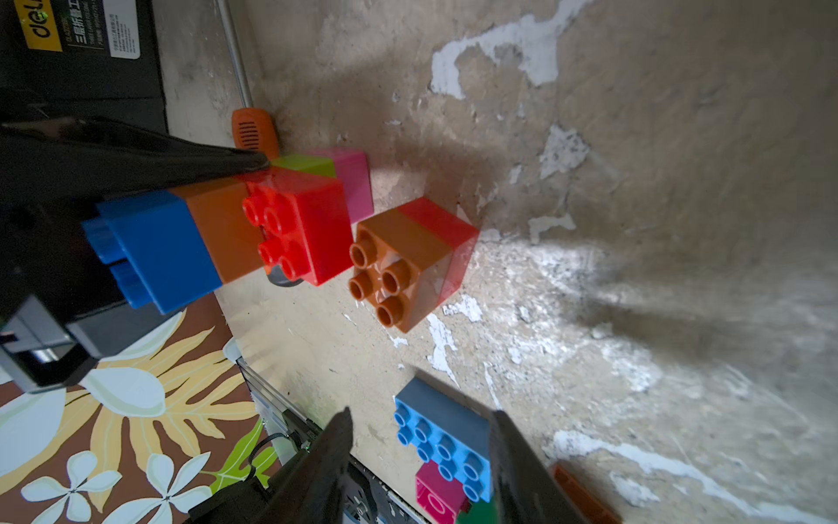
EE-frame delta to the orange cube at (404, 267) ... Left 0.5 centimeters; up 4.2 centimeters; forward 2.4 centimeters
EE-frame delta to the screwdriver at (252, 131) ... Left 10.2 centimeters; up 7.4 centimeters; forward 12.9 centimeters
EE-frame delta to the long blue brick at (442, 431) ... Right 1.3 centimeters; down 6.0 centimeters; forward 4.1 centimeters
